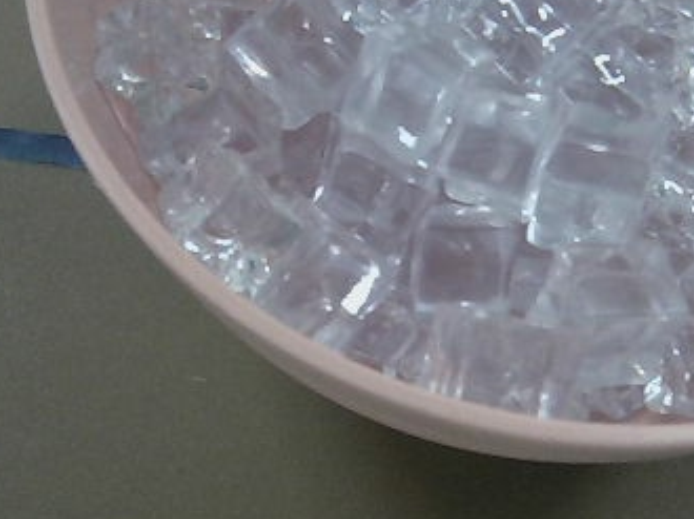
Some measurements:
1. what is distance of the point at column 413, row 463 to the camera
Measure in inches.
9.3
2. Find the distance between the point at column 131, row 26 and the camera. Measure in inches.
8.0
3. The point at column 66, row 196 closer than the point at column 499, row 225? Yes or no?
no
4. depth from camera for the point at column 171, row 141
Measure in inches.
7.8
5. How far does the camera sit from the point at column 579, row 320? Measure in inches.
7.4
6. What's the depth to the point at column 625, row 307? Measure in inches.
7.5
